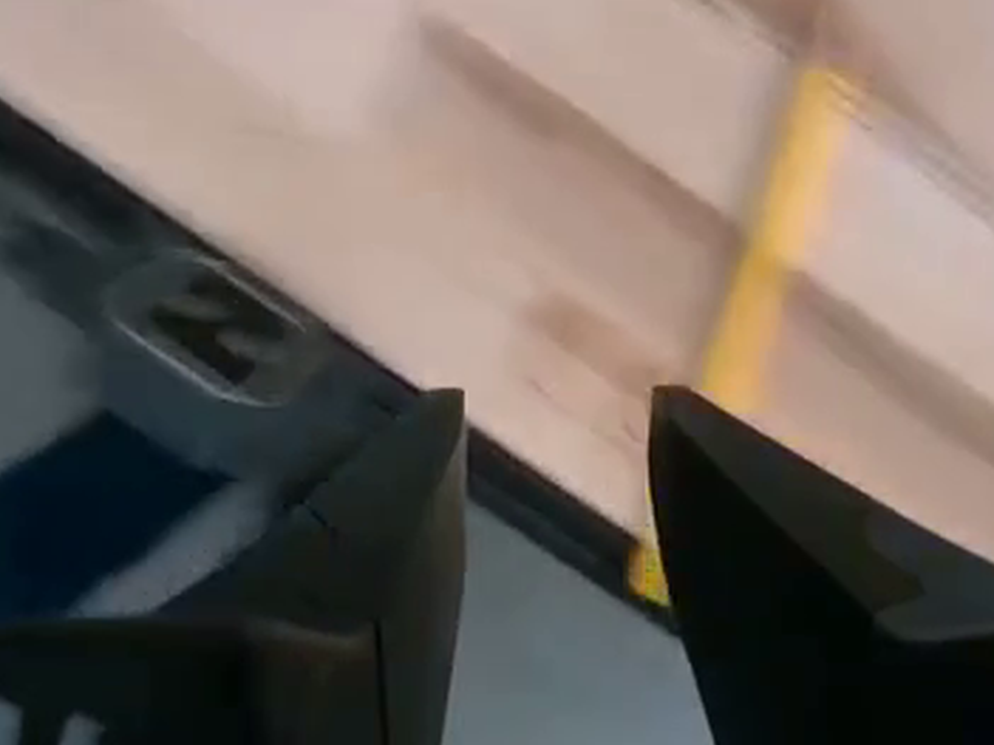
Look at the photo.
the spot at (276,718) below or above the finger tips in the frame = Below.
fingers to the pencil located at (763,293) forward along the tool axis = 13.3 cm.
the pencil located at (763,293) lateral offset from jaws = Right: 6.5 cm.
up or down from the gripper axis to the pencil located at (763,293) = Down.
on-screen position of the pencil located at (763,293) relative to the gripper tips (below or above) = Above.
